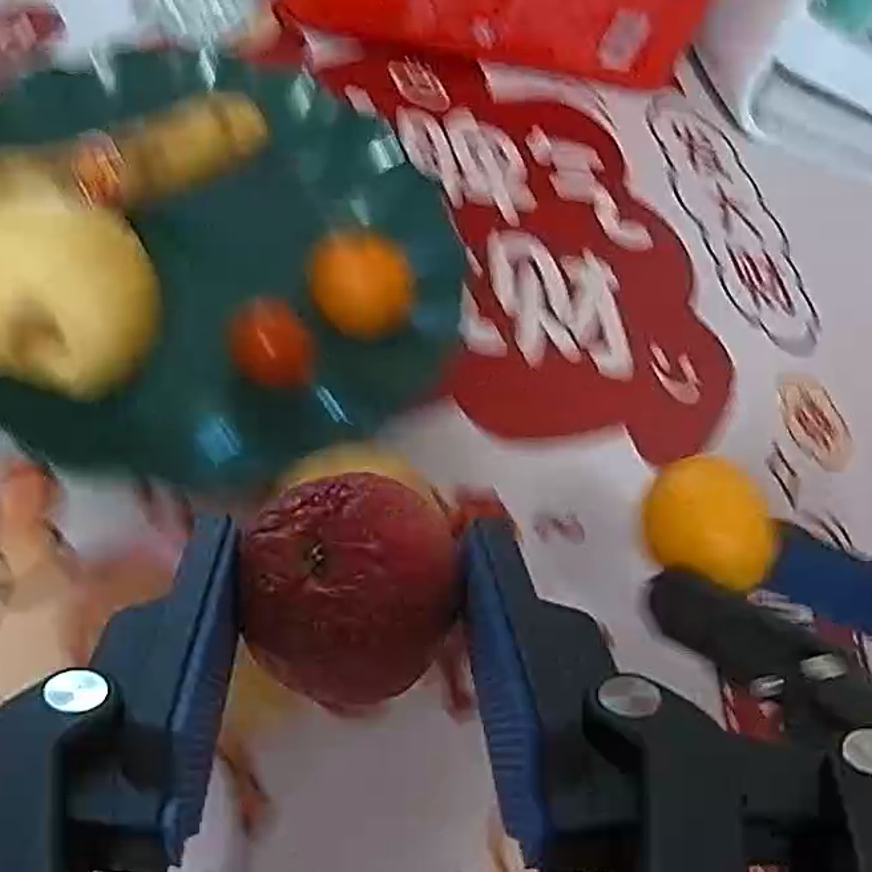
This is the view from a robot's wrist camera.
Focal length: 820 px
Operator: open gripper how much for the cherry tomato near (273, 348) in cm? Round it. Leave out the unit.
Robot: 3
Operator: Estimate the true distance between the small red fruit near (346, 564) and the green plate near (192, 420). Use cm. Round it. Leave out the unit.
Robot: 19
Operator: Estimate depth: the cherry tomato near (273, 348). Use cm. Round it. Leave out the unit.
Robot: 29
